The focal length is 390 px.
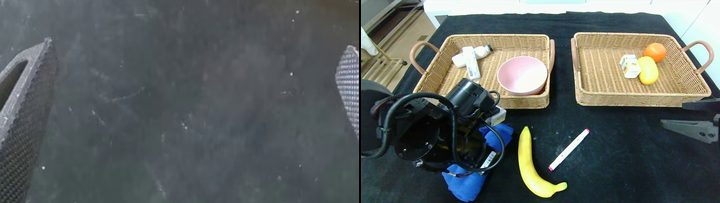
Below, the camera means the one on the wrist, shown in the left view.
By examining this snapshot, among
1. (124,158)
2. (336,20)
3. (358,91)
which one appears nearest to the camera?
(358,91)

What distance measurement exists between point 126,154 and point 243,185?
8.0cm

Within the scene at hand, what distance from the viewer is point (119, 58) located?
265mm

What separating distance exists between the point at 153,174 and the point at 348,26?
0.158 meters

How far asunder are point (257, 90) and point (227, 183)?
6.3 centimetres

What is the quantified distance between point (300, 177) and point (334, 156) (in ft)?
0.081

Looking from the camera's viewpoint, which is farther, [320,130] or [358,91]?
[320,130]

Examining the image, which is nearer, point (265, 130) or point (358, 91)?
point (358, 91)

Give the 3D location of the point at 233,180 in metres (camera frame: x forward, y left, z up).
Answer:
(0.256, -0.035, -0.051)

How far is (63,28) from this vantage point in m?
0.271

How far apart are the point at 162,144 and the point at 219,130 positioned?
0.129ft

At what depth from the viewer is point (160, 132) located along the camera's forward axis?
0.860 ft

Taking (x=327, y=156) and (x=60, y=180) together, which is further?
(x=60, y=180)

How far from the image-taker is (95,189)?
270 millimetres

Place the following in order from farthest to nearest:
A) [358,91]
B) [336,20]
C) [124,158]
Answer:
[124,158] > [336,20] > [358,91]

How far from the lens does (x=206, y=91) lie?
0.257 meters

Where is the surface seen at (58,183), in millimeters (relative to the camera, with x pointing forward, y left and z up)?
(273, 85, -57)

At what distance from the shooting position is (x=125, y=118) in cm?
26.6

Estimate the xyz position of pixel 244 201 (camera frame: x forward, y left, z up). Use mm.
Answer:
(255, -42, -64)

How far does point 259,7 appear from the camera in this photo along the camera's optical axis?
0.823ft

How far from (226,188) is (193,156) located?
29mm

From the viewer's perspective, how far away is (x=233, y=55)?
25.4cm

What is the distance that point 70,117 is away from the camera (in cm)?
27.1
